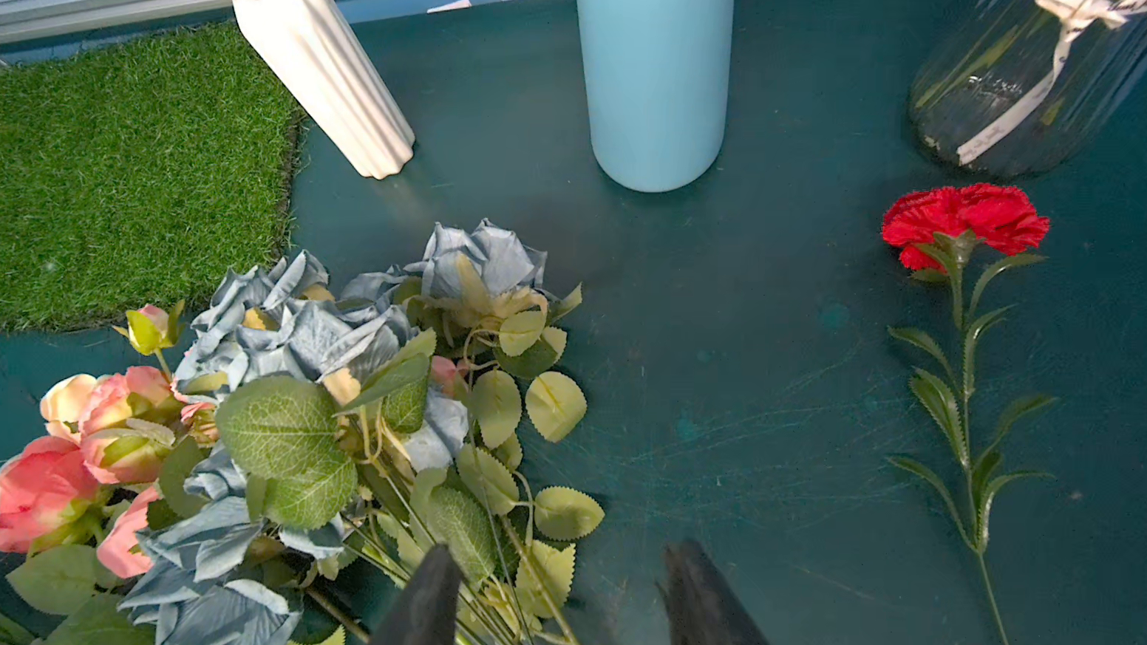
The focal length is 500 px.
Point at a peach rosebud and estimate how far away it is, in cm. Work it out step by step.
Location: (42, 490)
Opposite edges: (22, 452), (58, 544)
Size in pixels = √((58 − 22)² + (544 − 452)²) = 99 px
Actual size ≈ 6.3 cm
Depth = focal length × actual size ÷ size in pixels = 500 × 6.3 ÷ 99 = 31.8 cm
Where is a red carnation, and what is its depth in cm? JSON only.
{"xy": [988, 209], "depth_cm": 27.5}
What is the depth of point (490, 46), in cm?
48.3
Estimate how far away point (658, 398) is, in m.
0.324
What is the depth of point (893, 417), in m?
0.295
